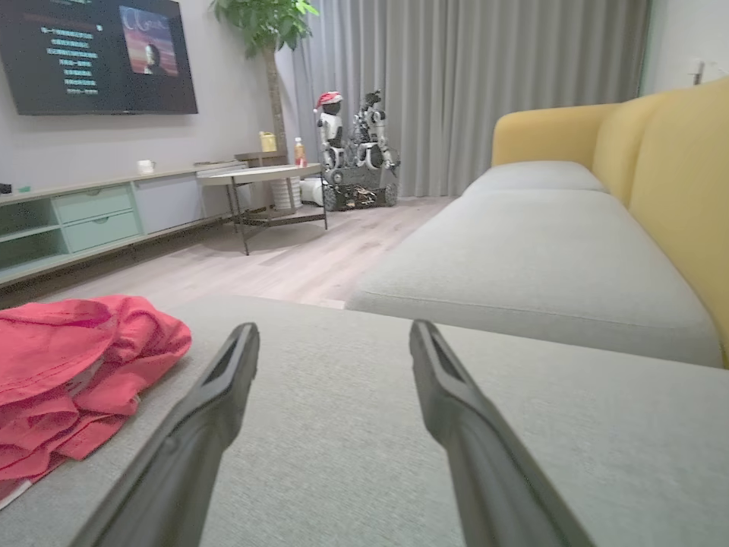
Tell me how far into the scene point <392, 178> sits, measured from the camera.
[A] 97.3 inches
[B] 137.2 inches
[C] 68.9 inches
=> B
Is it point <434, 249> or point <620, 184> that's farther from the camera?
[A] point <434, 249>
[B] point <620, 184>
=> B
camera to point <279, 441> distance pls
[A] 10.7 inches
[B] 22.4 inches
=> A
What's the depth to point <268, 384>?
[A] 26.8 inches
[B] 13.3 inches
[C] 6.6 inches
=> B
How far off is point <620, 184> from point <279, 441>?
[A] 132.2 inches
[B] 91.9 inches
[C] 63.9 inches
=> C
